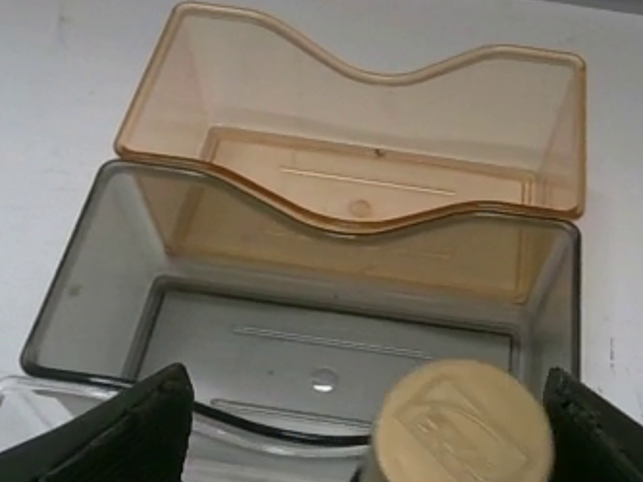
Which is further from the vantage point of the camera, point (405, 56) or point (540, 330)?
point (405, 56)

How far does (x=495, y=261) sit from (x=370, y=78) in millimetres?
96

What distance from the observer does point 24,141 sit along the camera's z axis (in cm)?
35.4

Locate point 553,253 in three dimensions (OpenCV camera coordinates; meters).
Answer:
(0.080, 0.004, 0.254)

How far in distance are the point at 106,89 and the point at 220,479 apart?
0.200m

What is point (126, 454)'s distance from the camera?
11.6cm

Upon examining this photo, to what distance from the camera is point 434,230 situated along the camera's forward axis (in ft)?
0.837

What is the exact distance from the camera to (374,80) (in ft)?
1.040

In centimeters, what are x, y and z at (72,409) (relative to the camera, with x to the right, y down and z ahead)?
(-7.1, 4.9, 22.1)

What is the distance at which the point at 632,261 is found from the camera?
30.9cm

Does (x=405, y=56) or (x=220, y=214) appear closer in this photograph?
(x=220, y=214)

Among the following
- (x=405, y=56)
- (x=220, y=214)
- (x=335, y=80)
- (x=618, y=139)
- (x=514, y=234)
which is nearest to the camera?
(x=514, y=234)

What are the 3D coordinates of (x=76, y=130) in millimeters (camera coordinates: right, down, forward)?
(-110, -49, 357)

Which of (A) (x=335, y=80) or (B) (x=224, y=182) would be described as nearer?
(B) (x=224, y=182)

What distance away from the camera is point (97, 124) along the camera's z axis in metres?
0.359

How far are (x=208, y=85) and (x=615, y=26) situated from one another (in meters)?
0.217

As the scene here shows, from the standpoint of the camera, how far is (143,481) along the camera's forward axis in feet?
0.407

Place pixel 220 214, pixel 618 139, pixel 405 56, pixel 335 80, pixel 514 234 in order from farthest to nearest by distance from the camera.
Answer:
pixel 405 56 → pixel 618 139 → pixel 335 80 → pixel 220 214 → pixel 514 234

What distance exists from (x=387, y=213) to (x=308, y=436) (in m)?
0.129

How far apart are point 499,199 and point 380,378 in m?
0.103

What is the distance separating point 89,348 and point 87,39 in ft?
0.643

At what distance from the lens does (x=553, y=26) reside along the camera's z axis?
1.294ft

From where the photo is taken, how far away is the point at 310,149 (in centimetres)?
34.6
